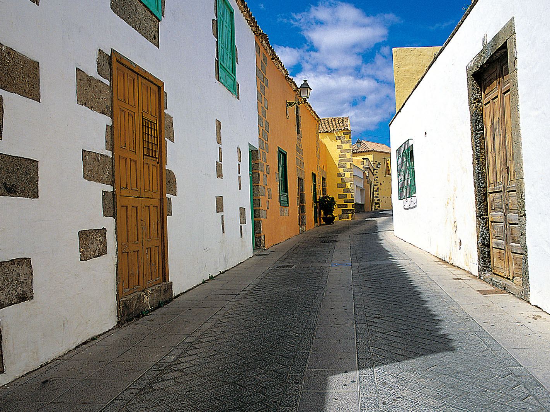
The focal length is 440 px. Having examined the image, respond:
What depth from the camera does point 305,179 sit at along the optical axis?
53.3ft

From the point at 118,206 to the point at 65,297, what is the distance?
99cm

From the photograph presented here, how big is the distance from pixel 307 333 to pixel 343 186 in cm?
2006

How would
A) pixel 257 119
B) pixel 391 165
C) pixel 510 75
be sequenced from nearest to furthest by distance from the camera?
pixel 510 75, pixel 257 119, pixel 391 165

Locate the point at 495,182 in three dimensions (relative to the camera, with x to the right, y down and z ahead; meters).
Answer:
(2.56, -0.28, 5.08)

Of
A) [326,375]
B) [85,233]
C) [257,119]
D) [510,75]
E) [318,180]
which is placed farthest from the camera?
[318,180]

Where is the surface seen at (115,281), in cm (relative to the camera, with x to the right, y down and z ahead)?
(-141, 67, 394)

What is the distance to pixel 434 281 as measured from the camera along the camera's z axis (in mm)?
5495

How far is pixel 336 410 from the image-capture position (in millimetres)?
2259

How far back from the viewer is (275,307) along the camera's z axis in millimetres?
4536

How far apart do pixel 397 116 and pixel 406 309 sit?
7647 mm

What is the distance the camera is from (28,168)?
2930 mm

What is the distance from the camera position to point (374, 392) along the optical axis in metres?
2.43

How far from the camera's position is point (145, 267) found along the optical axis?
4.55 meters

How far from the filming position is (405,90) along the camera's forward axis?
12459 mm

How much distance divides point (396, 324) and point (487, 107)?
3020mm

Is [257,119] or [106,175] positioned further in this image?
[257,119]

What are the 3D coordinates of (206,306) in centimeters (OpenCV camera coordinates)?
(-72, 107, 473)

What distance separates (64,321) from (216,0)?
5.89 meters

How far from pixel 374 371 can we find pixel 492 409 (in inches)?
28.4

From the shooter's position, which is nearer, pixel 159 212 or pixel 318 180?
pixel 159 212

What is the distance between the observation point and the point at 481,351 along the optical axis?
9.77ft

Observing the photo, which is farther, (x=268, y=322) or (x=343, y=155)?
(x=343, y=155)
